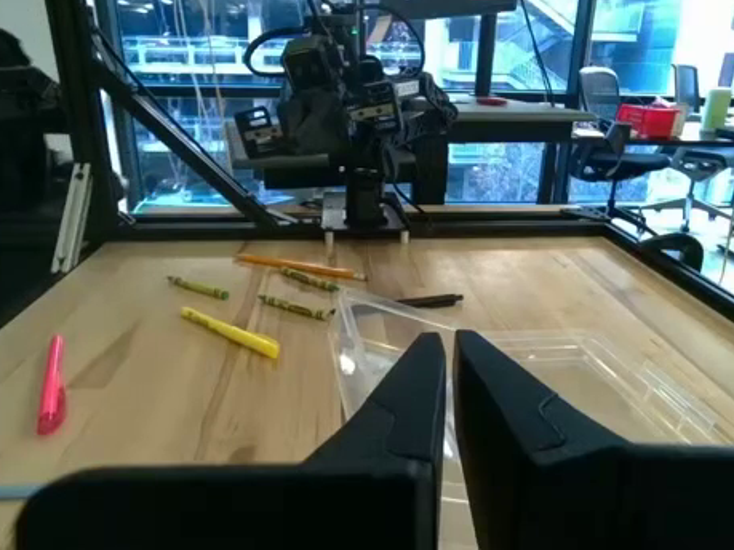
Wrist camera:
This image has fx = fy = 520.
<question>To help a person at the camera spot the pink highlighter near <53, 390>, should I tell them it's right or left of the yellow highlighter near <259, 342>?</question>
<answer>Left</answer>
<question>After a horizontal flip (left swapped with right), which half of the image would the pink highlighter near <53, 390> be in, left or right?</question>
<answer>Right</answer>
